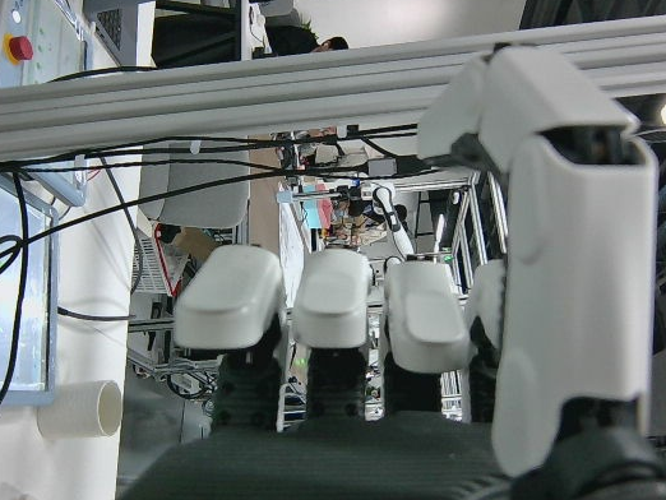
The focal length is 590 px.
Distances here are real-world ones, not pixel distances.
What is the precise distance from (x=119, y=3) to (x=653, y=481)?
122.1 centimetres

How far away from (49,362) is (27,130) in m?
0.458

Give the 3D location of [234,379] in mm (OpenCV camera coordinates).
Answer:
(-24, 31, 141)

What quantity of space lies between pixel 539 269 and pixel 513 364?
22 millimetres

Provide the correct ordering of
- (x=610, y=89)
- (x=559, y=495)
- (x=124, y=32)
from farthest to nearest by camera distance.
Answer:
(x=124, y=32) > (x=610, y=89) > (x=559, y=495)

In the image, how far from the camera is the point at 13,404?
767mm

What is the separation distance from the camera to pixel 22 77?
74.5cm

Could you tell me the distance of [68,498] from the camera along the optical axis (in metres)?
0.921

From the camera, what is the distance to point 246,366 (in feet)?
0.466

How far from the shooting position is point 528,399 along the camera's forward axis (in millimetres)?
124

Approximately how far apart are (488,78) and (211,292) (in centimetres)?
7.2

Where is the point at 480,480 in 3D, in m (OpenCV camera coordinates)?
(0.032, 0.050, 0.128)

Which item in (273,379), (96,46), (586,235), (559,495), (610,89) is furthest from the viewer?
(96,46)

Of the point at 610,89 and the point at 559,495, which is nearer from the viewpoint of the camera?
the point at 559,495

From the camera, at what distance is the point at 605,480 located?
0.093 meters

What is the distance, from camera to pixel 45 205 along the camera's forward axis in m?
0.884

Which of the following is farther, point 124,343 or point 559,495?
point 124,343

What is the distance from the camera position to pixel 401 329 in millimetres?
180

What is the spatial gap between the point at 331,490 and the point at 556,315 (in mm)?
60

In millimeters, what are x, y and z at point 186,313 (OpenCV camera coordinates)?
(-31, 13, 126)

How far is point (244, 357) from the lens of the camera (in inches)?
5.63

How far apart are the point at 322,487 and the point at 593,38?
1.605 ft

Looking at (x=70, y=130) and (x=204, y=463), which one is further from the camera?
(x=70, y=130)
